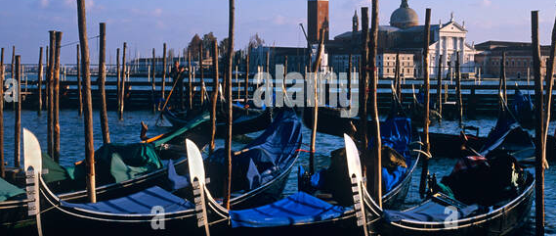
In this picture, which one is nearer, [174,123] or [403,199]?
[403,199]

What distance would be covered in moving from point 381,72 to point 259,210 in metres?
73.6

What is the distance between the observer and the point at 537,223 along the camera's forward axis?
783 cm

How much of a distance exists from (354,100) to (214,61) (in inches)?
894

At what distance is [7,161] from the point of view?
1672 cm

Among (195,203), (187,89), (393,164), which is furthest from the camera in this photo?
(187,89)

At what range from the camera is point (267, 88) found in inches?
954

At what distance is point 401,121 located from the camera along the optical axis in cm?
1454

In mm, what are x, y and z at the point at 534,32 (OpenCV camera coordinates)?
(2547, -845, 8159)

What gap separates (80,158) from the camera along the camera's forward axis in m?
16.9

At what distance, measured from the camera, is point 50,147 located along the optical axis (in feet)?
39.7

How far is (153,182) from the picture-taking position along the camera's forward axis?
9272 mm

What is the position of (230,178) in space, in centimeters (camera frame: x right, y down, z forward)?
(-48, 62, 839)

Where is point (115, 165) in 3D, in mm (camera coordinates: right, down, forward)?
(-1779, 517, 9142)

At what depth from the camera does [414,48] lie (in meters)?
78.3

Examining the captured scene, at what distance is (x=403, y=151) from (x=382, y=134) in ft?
1.48

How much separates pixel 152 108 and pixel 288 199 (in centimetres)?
2426

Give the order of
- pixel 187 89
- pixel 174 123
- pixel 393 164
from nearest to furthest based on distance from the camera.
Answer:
pixel 393 164 < pixel 174 123 < pixel 187 89

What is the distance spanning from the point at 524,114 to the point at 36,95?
59.3 ft

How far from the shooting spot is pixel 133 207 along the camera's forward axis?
7124 millimetres

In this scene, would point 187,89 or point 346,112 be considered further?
point 187,89

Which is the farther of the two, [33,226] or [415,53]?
[415,53]

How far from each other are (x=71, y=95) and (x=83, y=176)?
23821 mm
